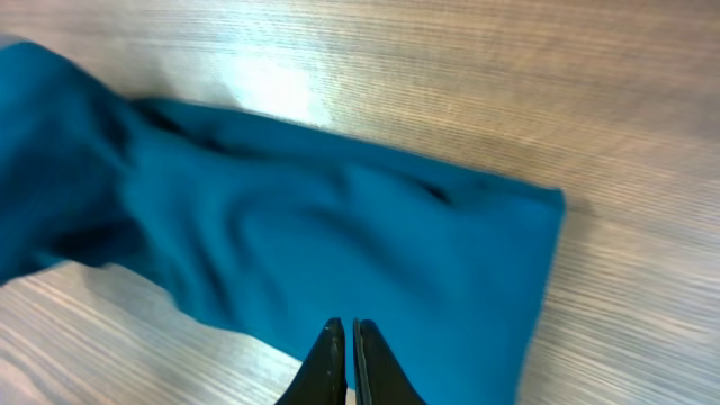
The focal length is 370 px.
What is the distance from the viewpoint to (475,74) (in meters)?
0.197

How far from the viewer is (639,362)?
18.2cm

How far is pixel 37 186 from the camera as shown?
0.240 m

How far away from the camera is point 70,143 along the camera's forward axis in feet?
0.808

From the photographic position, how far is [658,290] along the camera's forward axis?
0.176 meters

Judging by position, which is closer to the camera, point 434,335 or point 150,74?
point 434,335

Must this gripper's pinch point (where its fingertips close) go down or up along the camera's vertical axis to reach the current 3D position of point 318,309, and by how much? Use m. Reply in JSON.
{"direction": "down", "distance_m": 0.035}

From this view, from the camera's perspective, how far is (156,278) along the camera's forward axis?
0.289 meters

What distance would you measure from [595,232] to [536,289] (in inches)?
1.63

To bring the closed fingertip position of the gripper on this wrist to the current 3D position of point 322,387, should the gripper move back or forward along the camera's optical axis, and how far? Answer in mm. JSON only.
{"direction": "back", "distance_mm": 35}

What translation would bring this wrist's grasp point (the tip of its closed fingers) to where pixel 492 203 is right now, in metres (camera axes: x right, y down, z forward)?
(0.071, -0.034, 0.095)

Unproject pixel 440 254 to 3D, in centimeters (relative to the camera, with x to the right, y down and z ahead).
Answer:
(4.6, 3.0, 20.2)

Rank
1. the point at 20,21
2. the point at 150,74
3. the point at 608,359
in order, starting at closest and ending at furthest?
1. the point at 608,359
2. the point at 150,74
3. the point at 20,21

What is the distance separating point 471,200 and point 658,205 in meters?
0.086

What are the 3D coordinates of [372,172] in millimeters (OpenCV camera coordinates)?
(9, -17, 212)

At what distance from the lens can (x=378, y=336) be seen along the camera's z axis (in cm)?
7.9

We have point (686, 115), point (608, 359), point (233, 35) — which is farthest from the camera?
point (233, 35)

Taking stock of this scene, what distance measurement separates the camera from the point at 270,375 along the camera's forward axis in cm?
26.4

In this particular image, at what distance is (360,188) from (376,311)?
0.074m

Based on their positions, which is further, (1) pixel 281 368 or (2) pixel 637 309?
(1) pixel 281 368

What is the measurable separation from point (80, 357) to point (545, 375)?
395 mm

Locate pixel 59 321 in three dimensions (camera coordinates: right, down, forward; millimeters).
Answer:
(-286, 115, 348)

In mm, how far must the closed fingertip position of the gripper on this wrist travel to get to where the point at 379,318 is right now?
131

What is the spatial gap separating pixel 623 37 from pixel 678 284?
12.1cm

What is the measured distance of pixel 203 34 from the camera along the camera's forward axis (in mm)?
257

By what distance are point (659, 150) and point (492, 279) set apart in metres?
0.100

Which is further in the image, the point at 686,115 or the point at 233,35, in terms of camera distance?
the point at 233,35
